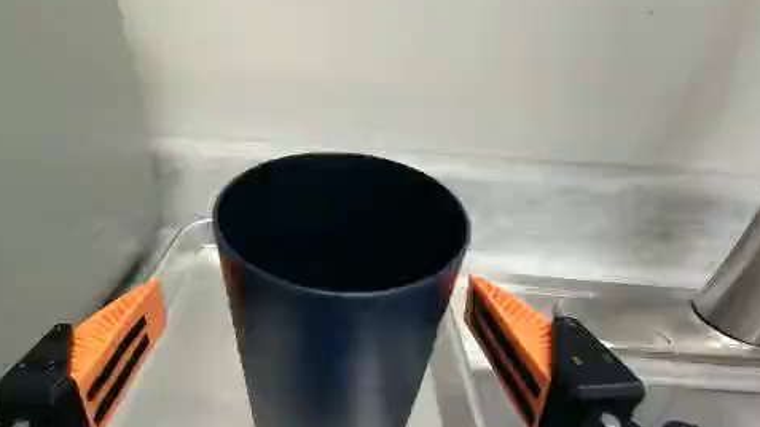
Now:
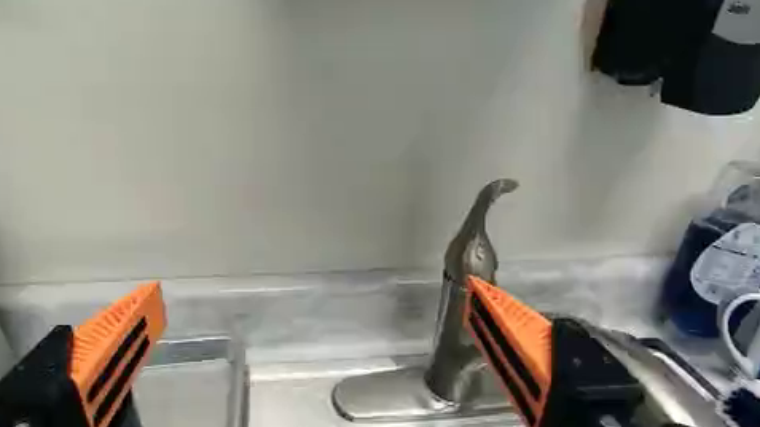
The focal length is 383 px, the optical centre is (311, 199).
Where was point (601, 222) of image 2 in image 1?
out of view
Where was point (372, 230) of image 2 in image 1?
[637, 106]
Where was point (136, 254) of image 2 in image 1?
[316, 107]
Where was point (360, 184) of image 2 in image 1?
[648, 29]
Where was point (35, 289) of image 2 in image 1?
[194, 139]
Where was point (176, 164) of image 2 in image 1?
out of view
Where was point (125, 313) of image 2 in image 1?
on the gripper
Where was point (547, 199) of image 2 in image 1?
out of view
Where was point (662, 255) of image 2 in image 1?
out of view
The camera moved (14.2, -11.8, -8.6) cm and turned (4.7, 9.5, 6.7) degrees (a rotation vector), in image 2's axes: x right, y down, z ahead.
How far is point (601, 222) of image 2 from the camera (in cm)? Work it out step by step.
In image 1: out of view, so can't triangulate
Depth ≈ 48.3 cm
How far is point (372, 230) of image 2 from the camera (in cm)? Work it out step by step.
In image 1: (637, 106)
Lens distortion: small
Without the rotation = (637, 106) rotated by (-4.7, -9.5, -6.7) degrees = (527, 118)
Shift in x = 527 - 372 = 155 px
Pixels from centre = 527 - 311 = 216 px
Depth = (focal length × move right - pixels from centre × move ahead) / shift = (383 × 14.2 - 216 × (-8.6)) / 155 = (5438.6 - (-1857.6)) / 155 = 7296.2 / 155 = 47.1 cm
